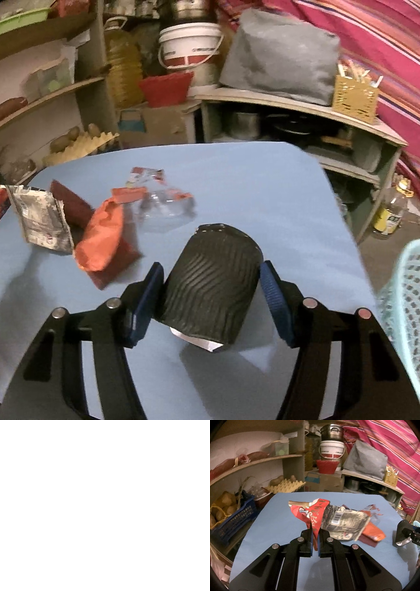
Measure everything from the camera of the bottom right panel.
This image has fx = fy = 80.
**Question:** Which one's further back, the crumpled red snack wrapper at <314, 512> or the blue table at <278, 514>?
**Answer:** blue table

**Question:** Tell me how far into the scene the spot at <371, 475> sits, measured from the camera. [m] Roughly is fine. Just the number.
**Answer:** 0.65

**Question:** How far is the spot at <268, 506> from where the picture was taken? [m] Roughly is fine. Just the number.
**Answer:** 0.34

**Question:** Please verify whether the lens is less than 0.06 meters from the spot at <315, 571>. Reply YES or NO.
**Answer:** NO

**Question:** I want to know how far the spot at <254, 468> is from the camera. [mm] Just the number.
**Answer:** 460

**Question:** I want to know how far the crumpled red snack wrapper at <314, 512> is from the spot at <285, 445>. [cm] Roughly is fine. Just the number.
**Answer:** 60

